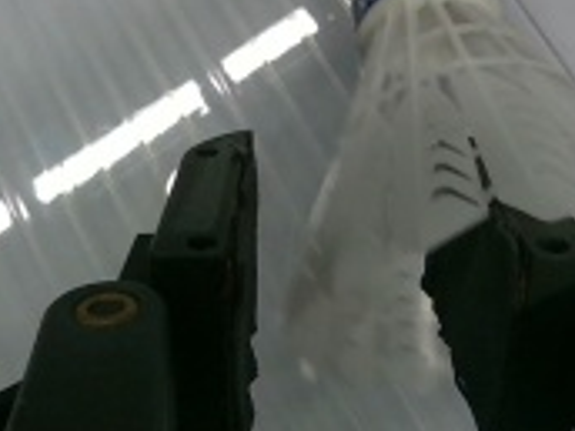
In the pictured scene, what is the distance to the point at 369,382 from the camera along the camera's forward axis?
0.145 metres

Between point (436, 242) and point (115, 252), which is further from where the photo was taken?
point (115, 252)

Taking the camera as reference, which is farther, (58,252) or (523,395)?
(58,252)

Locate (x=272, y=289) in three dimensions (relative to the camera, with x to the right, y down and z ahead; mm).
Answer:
(-3, 15, 148)

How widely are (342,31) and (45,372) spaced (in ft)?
0.357

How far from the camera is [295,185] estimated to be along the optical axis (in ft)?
0.496

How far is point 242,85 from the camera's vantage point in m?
0.155

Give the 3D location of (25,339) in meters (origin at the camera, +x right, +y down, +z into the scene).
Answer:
(-0.057, 0.027, 0.158)

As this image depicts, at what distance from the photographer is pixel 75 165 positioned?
15.9 centimetres

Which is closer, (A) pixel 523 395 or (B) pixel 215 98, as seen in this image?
(A) pixel 523 395

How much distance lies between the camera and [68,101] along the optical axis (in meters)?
0.161

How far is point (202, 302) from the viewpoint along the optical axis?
7.8 cm

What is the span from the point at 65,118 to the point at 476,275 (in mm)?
106

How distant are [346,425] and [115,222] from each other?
0.064 metres

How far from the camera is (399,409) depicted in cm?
14.5

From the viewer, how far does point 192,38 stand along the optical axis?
15.7 centimetres

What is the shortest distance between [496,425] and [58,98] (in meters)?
0.119
